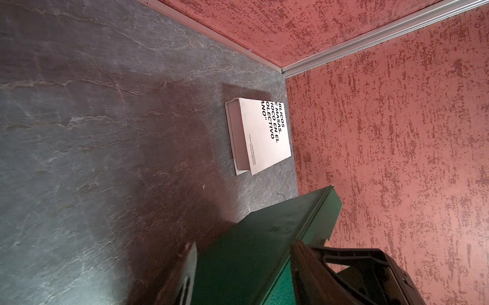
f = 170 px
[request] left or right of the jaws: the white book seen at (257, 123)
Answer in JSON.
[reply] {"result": "right"}
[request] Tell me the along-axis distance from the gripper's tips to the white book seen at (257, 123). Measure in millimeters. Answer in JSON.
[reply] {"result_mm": 322}
